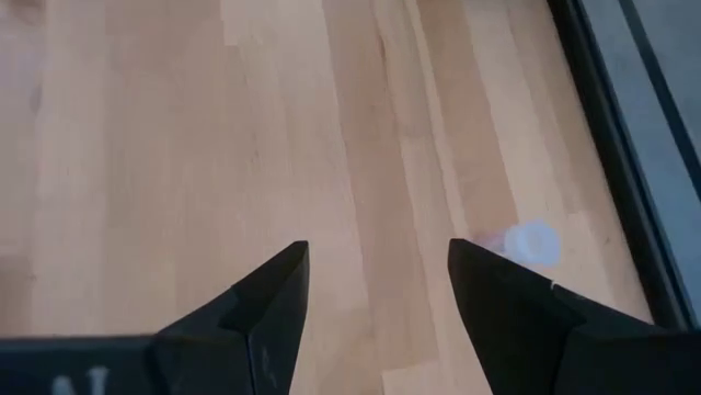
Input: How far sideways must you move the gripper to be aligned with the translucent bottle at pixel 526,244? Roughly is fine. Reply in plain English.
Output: With respect to the gripper tips, the lateral displacement of the translucent bottle at pixel 526,244 is 11cm right.
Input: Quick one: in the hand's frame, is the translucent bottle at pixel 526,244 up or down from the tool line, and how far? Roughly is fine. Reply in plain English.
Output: The TCP, moving up or down in the gripper frame to center on the translucent bottle at pixel 526,244, needs to go 6cm down.
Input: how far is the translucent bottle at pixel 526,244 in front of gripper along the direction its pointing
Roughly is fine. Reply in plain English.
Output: Moving straight along its axis, the tool tip reaches the level of the translucent bottle at pixel 526,244 after 12cm.
